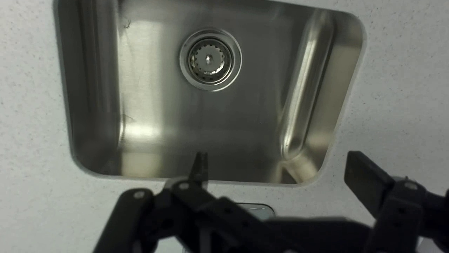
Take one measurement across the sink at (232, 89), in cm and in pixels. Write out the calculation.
Real size ≈ 38.6 cm
Edges: (63, 84), (346, 94)
Size in pixels = sqrt((346 - 63)^2 + (94 - 84)^2) = 283 px
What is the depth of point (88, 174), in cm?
37.6
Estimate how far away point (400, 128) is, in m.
0.395
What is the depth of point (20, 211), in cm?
38.9
